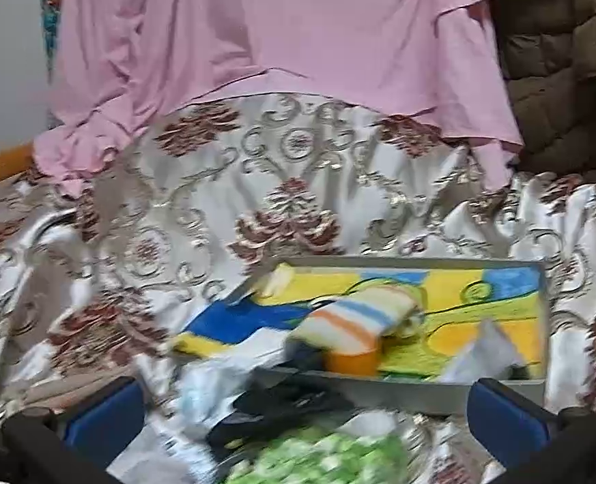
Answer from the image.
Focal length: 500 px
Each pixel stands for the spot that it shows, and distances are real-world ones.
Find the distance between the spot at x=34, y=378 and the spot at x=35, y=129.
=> 113.7 centimeters
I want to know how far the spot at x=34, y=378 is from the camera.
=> 47.1 centimeters
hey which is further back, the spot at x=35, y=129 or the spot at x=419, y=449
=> the spot at x=35, y=129
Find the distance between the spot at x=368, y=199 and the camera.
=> 72.9 centimeters
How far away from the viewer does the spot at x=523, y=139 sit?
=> 79.0 centimeters
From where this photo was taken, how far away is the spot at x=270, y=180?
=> 77.3 centimeters
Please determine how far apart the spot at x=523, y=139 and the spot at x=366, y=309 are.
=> 52.4 centimeters
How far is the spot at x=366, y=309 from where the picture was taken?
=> 45.1 centimeters
